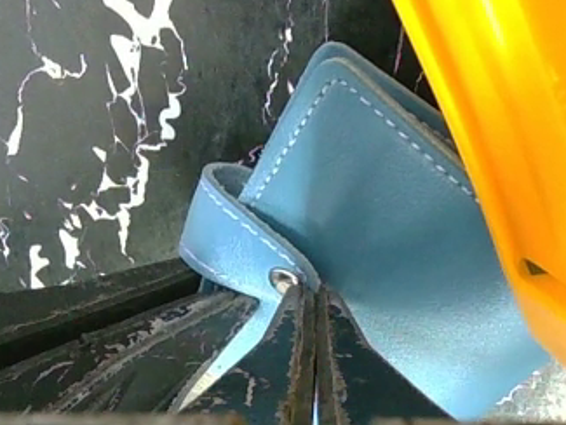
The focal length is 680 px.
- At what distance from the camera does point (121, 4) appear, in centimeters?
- Depth: 16.5 centimeters.
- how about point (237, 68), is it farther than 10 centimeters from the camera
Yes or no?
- yes
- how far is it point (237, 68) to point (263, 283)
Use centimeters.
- approx 4.9 centimeters
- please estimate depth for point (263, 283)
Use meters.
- The camera is 0.152 meters from point (263, 283).
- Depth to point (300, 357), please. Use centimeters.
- The camera is 10.2 centimeters from point (300, 357).
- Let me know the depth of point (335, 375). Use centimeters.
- 9.4 centimeters, roughly.
